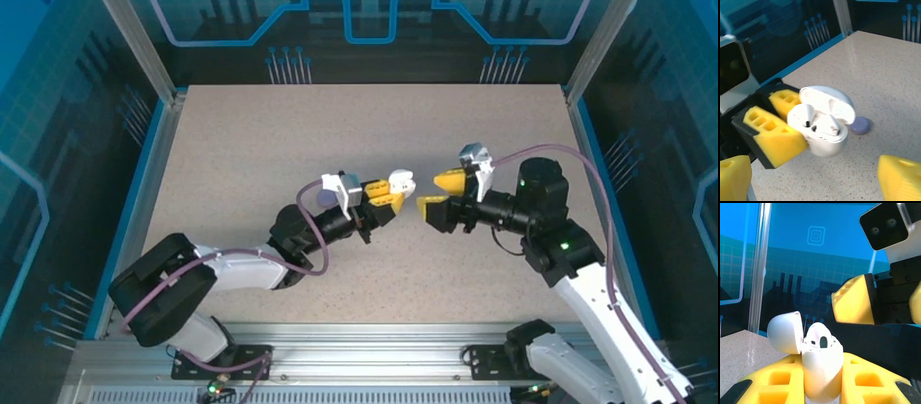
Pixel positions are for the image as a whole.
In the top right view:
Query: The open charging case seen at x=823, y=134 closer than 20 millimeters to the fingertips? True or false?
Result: false
